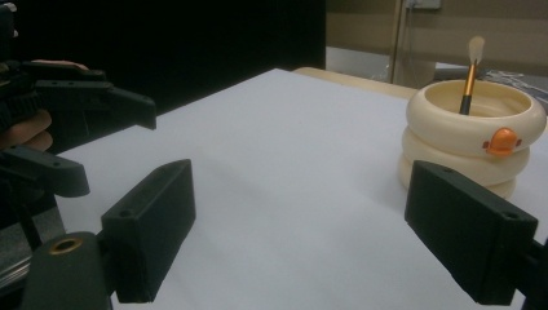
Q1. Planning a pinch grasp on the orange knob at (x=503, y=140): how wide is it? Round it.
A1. 0.02 metres

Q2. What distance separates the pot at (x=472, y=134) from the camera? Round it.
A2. 0.22 metres

